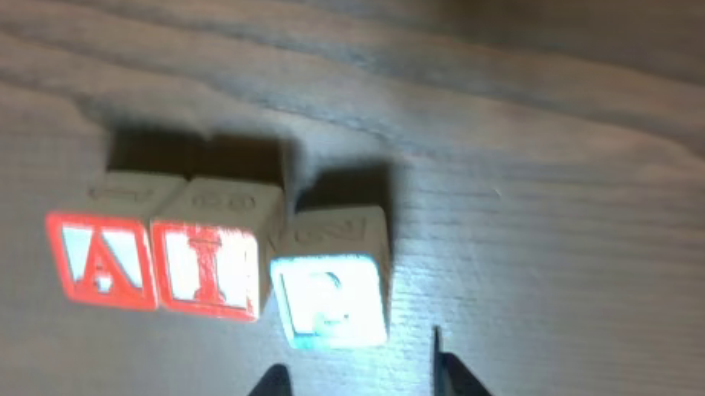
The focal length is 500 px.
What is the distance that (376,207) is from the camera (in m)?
0.15

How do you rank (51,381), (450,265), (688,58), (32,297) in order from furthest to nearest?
(51,381), (32,297), (450,265), (688,58)

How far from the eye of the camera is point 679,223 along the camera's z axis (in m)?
0.14

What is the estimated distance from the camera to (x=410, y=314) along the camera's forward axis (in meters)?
0.17

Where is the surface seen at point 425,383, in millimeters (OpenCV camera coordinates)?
(28, 69, 183)

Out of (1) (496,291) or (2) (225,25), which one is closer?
(2) (225,25)

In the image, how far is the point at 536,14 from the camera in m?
0.13

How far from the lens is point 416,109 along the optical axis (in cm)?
14.0

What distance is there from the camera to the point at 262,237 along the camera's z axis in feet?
0.44

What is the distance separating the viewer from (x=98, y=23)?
0.14 m

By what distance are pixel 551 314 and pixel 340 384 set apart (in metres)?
0.08

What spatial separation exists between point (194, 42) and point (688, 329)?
177 mm

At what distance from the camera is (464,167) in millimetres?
145

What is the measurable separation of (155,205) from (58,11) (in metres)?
0.06

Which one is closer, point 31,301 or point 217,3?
point 217,3

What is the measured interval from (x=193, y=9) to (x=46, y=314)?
0.14 metres

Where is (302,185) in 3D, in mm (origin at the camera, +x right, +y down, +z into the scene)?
(-16, -4, 154)

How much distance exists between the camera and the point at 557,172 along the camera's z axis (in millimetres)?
143

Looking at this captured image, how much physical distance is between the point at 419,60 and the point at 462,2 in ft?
0.06

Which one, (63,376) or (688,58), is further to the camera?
(63,376)

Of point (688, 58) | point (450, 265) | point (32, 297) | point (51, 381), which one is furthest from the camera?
point (51, 381)

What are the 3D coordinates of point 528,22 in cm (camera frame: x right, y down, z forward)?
(4.5, -4.4, 12.7)
